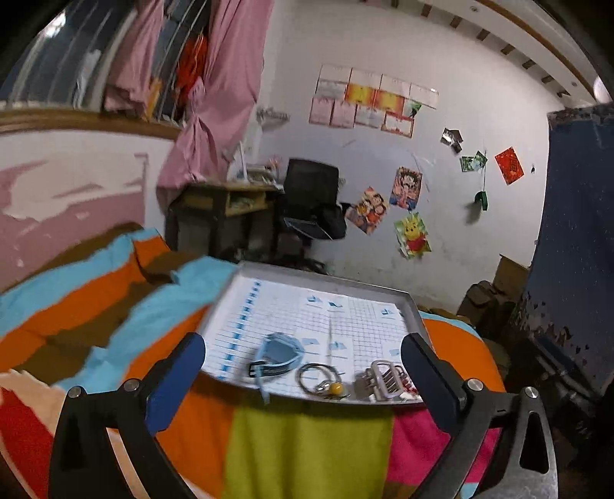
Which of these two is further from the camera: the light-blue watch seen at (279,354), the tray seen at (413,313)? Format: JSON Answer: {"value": "tray"}
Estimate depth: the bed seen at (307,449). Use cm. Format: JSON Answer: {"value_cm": 21.9}
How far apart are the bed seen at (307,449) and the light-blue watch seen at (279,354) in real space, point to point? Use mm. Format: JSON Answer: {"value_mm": 127}
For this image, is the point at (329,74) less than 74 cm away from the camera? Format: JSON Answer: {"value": false}
